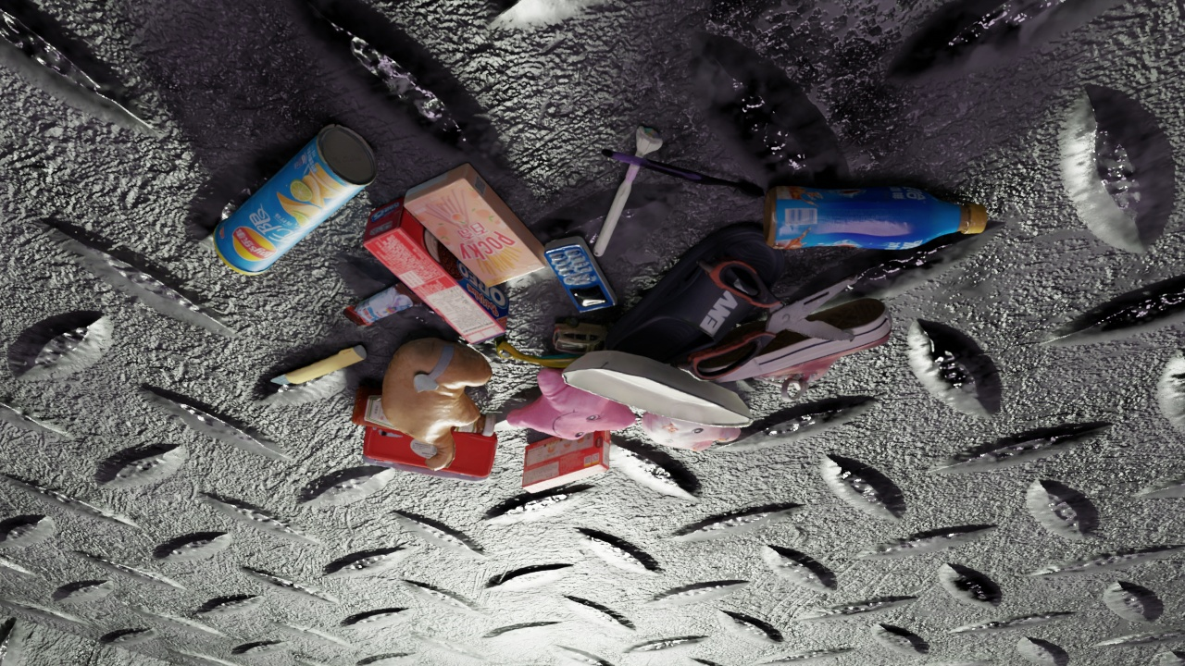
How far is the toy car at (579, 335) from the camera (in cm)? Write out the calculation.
Edges: (552, 335), (606, 335)
Actual span across the line of sight ≈ 7.0 cm
Apparent span = 606 − 552 = 54 px
Focal length ≈ 850 px
Depth = focal length × actual span / apparent span = 850 × 7.0 / 54 = 110.2 cm
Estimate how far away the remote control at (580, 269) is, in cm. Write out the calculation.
Edges: (558, 239), (599, 309)
Actual span across the line of sight ≈ 9.6 cm
Apparent span = √((599 − 558)² + (309 − 239)²) = 81 px
Depth = focal length × actual span / apparent span = 850 × 9.6 / 81 = 100.7 cm
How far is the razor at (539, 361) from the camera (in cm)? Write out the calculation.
Edges: (494, 342), (571, 362)
Actual span across the line of sight ≈ 10.5 cm
Apparent span = √((571 − 494)² + (362 − 342)²) = 80 px
Depth = focal length × actual span / apparent span = 850 × 10.5 / 80 = 111.6 cm
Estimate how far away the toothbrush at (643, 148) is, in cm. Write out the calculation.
Edges: (649, 127), (600, 256)
Actual span across the line of sight ≈ 14.8 cm
Apparent span = √((649 − 600)² + (256 − 127)²) = 138 px
Depth = focal length × actual span / apparent span = 850 × 14.8 / 138 = 91.2 cm
